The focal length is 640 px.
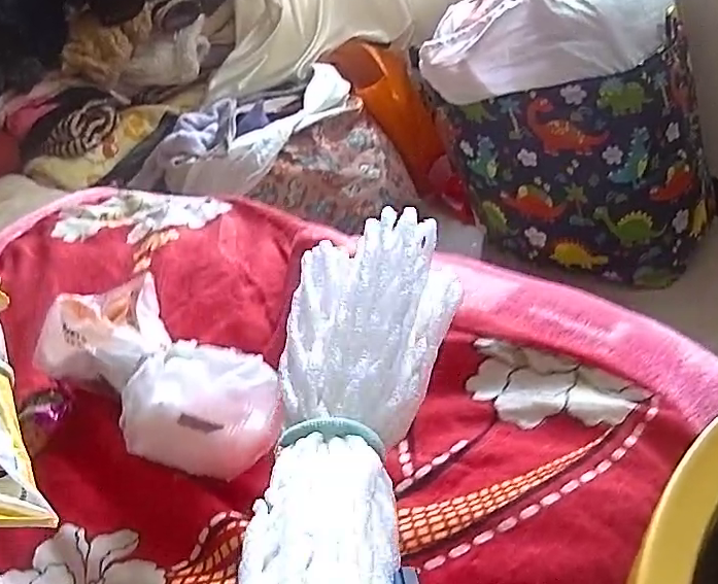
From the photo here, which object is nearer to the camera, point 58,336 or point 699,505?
point 699,505

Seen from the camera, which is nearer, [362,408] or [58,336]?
[362,408]

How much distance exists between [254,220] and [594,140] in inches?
30.02

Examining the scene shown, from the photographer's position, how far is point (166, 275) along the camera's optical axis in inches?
16.87

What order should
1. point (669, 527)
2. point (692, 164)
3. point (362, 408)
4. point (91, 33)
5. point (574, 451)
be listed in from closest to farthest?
point (362, 408), point (669, 527), point (574, 451), point (692, 164), point (91, 33)

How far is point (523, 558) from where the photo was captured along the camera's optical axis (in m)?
0.199

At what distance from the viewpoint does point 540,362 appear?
0.900 ft

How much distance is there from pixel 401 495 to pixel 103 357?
0.553ft

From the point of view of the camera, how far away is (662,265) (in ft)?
3.733

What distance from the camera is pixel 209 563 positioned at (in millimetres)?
218

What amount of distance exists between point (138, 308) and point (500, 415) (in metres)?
0.201

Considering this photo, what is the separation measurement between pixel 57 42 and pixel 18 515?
5.589 feet

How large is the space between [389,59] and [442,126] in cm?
40.9

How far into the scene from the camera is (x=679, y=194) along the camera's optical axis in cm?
108.3

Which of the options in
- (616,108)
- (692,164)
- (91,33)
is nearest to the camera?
(616,108)

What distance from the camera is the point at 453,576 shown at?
0.199 meters

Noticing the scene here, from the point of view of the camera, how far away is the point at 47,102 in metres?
1.541

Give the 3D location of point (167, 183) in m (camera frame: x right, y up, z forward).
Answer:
(-0.449, 0.271, 1.454)

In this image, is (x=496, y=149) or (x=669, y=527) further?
(x=496, y=149)

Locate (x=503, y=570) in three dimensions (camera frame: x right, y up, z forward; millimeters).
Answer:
(50, -93, 197)

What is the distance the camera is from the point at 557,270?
1.249m

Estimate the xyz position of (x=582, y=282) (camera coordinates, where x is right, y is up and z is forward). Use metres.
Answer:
(0.444, 0.031, 1.214)

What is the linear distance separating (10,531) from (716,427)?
314 mm
